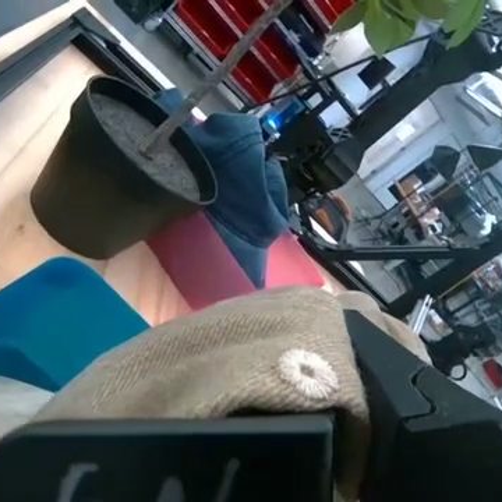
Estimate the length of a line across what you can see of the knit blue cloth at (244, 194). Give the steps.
Actual span ≈ 17.0 cm
Opposite edges: (224, 113), (265, 274)
Span in the image = √((265 - 224)² + (274 - 113)²) = 166 px
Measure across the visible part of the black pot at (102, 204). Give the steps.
Actual span ≈ 9.1 cm
Opposite edges: (64, 130), (162, 227)
Span in the image = √((162 - 64)² + (227 - 130)²) = 138 px
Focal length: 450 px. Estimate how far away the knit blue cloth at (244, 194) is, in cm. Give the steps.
Depth = focal length · actual span / span in the image = 450 · 17.0 / 166 = 46.1 cm
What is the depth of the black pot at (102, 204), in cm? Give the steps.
Depth = focal length · actual span / span in the image = 450 · 9.1 / 138 = 29.7 cm
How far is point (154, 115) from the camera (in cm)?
38.2
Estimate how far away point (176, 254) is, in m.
0.411
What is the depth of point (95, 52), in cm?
56.4
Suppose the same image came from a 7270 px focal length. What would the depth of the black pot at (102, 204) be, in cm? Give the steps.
Depth = focal length · actual span / span in the image = 7270 · 9.1 / 138 = 479.4 cm
